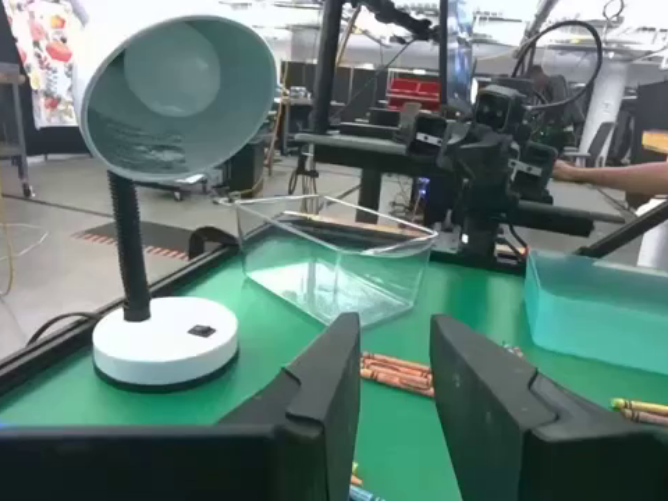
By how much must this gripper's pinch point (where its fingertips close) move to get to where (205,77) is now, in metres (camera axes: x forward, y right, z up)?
(0.194, -0.100, 0.135)

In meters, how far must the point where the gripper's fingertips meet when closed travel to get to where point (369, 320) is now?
0.413

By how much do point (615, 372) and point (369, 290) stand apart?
0.889 ft

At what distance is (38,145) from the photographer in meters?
4.757

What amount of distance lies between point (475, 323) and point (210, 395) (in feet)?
1.042

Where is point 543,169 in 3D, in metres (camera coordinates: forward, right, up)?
(0.528, 0.252, 0.098)

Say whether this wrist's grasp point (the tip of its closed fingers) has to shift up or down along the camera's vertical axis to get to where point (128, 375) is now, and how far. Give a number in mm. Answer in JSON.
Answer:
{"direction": "down", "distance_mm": 81}

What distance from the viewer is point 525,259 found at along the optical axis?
28.75 inches

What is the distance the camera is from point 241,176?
427.2cm

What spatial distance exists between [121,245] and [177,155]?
0.114 metres

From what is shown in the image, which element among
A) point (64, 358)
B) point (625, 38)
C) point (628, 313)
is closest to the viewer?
point (64, 358)

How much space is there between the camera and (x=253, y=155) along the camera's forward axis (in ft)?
13.816

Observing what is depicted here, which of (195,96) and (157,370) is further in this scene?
(157,370)

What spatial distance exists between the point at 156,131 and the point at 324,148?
0.857 meters

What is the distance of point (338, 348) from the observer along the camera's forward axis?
0.084m

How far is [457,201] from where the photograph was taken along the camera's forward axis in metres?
0.734

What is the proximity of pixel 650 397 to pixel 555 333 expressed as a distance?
10.6 centimetres

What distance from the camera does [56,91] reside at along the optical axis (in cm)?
462.9

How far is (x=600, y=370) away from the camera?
45.1 centimetres

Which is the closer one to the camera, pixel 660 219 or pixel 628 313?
pixel 628 313

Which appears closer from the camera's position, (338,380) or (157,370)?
(338,380)

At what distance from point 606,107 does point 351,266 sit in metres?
4.828

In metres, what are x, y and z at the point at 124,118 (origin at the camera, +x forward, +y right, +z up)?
(0.304, -0.138, 0.087)

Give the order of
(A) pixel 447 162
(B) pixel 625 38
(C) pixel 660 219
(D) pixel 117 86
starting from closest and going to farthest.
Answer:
(D) pixel 117 86 → (A) pixel 447 162 → (C) pixel 660 219 → (B) pixel 625 38

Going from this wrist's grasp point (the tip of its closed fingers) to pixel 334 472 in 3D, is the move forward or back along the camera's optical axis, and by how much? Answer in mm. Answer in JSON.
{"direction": "back", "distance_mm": 46}

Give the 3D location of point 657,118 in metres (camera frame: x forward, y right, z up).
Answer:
(3.850, 2.885, 1.174)

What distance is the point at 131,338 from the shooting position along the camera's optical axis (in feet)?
1.289
